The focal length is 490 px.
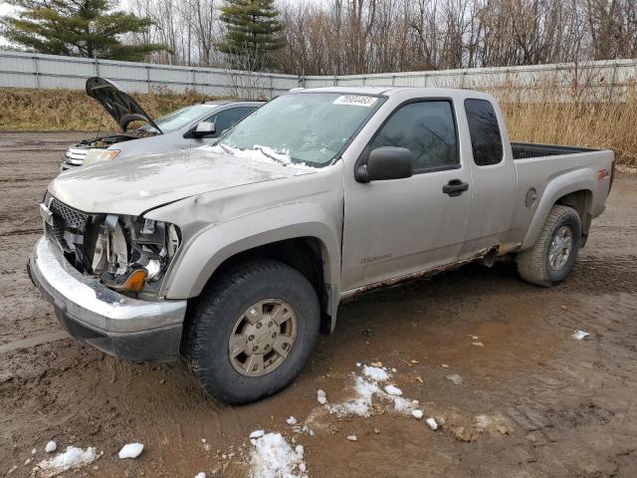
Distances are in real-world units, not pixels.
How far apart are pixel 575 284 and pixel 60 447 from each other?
4.87 meters

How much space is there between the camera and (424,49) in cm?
3116

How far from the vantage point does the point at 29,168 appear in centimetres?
1127

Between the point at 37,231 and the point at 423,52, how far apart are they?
29.3 m

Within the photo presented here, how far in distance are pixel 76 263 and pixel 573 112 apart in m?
13.2

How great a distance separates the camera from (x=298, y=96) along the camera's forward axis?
4.14m

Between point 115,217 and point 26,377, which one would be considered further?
point 26,377

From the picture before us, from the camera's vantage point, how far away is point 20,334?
146 inches

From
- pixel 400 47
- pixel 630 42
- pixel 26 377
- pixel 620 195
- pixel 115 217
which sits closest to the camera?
pixel 115 217

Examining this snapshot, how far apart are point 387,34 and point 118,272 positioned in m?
34.1

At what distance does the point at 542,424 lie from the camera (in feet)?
9.47

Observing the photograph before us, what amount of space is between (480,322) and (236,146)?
252cm

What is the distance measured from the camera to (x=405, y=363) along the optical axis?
11.5 ft

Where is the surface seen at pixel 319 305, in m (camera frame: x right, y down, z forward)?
(0.01, 0.43, 3.21)

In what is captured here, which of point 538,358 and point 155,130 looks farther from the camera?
point 155,130

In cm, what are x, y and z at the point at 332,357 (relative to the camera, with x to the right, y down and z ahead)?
(10, 85, 356)

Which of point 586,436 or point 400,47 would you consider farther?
point 400,47

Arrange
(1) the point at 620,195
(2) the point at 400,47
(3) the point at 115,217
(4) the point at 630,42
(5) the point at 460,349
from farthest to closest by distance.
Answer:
(2) the point at 400,47, (4) the point at 630,42, (1) the point at 620,195, (5) the point at 460,349, (3) the point at 115,217

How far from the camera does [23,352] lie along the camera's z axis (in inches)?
136

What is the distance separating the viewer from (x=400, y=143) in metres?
3.52

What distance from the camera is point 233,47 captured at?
3544 cm

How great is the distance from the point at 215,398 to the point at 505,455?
1610 millimetres

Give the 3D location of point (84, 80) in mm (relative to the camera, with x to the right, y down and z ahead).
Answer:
(-11964, -8103, 25203)
